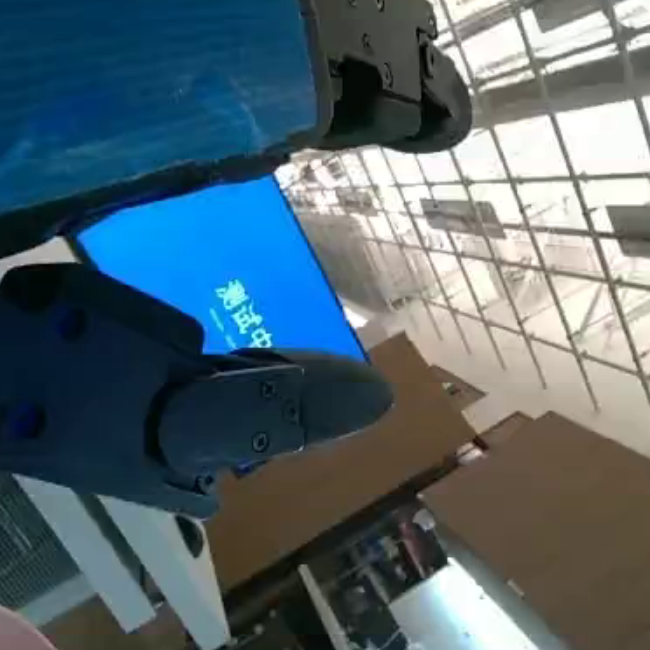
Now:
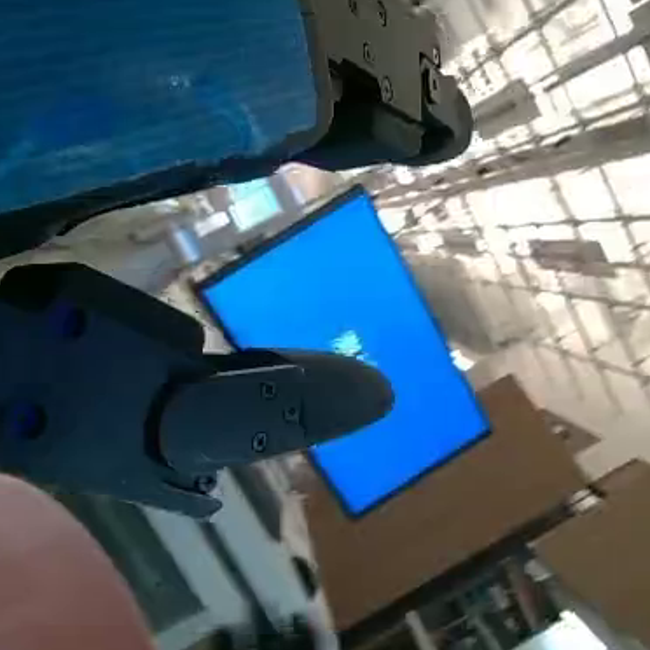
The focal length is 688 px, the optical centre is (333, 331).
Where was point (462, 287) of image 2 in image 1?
[356, 246]
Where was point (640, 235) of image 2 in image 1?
[527, 196]
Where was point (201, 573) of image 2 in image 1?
[77, 538]
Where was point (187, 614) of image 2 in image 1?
[63, 578]
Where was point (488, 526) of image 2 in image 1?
[379, 480]
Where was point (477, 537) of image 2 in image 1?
[368, 490]
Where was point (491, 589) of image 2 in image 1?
[382, 540]
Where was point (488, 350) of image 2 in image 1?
[381, 308]
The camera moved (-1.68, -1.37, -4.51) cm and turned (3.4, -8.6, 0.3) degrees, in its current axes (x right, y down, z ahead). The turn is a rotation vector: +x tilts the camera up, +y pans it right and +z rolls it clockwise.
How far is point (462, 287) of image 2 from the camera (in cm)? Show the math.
In image 1: (356, 246)
Lens distortion: small
Without the rotation = (356, 246) rotated by (-3.4, 8.6, -0.3) degrees = (460, 286)
Shift in x = 460 - 462 = -2 px, too small to triangulate
Depth ≈ 586.8 cm
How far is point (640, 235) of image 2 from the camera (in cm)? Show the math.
In image 1: (527, 196)
Lens distortion: small
Without the rotation = (527, 196) rotated by (-3.4, 8.6, -0.3) degrees = (641, 230)
Shift in y = 230 - 235 = -5 px, too small to triangulate
Depth ≈ 404.1 cm
